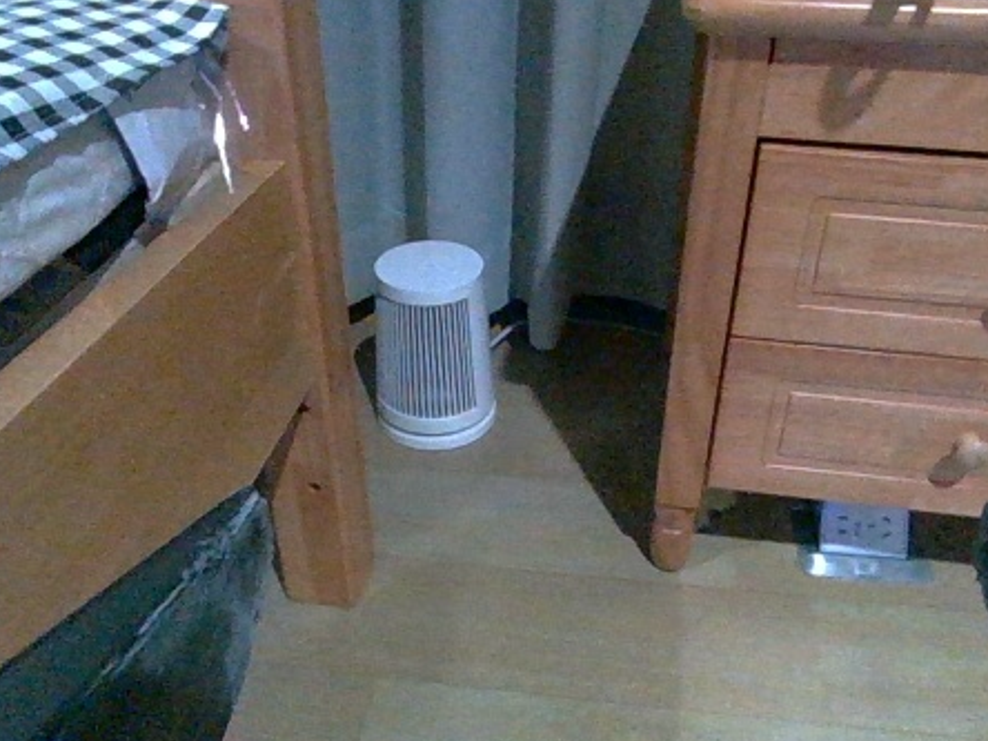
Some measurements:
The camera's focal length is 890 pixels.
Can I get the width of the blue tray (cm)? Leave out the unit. not in this picture
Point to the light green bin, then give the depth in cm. no light green bin visible
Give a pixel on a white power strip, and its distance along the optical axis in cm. (860, 537), 78.8 cm
